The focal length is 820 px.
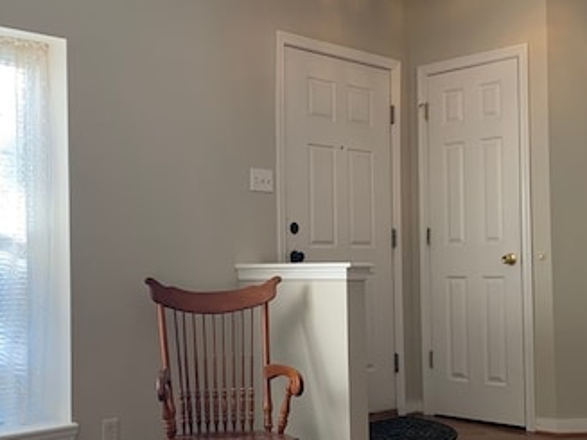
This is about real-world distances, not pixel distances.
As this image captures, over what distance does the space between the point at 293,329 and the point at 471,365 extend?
1.45 meters

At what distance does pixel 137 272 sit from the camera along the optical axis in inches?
140

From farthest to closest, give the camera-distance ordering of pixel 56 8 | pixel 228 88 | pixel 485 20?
pixel 485 20 > pixel 228 88 > pixel 56 8

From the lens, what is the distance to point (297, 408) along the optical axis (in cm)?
365

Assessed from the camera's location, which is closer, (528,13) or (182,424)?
(182,424)

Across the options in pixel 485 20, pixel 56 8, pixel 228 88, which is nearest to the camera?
pixel 56 8

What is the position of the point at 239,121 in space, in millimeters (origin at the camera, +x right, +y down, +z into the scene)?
(-263, -479, 4027)

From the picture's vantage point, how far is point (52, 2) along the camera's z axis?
3327 millimetres

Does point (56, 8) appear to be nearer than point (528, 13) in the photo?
Yes

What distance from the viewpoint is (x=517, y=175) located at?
14.9 feet

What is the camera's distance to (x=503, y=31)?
4611 millimetres

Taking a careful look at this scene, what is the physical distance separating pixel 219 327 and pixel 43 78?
1.35 meters

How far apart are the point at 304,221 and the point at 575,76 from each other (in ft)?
5.35

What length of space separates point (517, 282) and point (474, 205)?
1.67 feet

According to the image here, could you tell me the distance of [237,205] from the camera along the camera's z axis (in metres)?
3.99

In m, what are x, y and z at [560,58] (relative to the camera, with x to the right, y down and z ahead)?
(1.41, -0.85, 4.44)

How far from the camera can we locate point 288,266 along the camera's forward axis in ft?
12.1

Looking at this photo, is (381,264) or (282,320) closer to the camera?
(282,320)

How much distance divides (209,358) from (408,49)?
2361 millimetres

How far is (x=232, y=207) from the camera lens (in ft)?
13.0

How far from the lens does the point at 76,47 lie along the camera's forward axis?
3389mm

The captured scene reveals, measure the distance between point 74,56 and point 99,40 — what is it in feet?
0.50

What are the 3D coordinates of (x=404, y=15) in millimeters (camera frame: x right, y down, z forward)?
(667, -1227, 5030)
